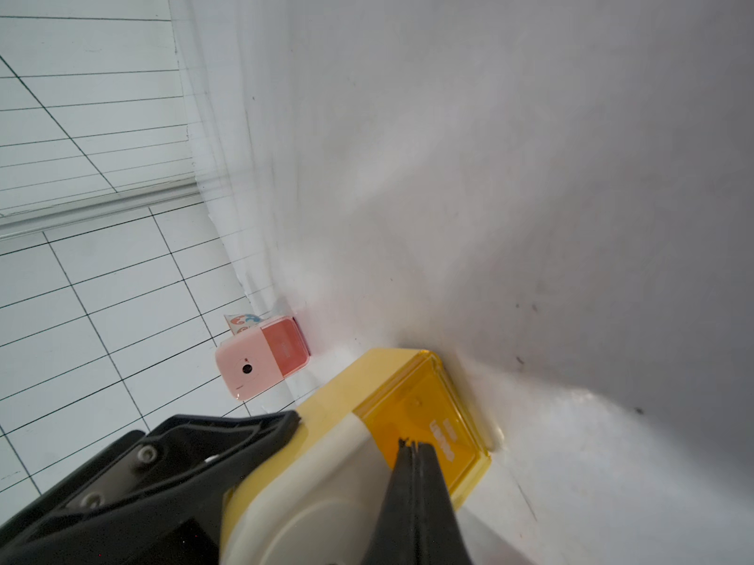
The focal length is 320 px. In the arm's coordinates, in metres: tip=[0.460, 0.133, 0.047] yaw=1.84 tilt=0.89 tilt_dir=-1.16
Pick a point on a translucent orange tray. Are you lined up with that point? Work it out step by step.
Translucent orange tray: at (428, 415)
Going straight down, the gripper lands at: (486, 406)
Gap right in the picture ≈ -0.011 m
Gap up in the picture ≈ -0.003 m
Picture right, in the arm's axes = (cos(yaw), sin(yaw)) = (cos(1.84), sin(1.84)) = (-0.266, 0.964)
Picture up, in the arm's axes = (-sin(yaw), cos(yaw)) = (-0.964, -0.266)
Move = gap right × picture right + gap up × picture up = -0.011 × (-0.266, 0.964) + (-0.003) × (-0.964, -0.266) = (0.006, -0.010) m
New position = tip + move = (0.460, 0.133) + (0.006, -0.010) = (0.466, 0.123) m
Length of the move = √(0.006² + (-0.010)²) = 0.012 m
Lined up (within 0.02 m)? 0.012 < 0.02, so yes
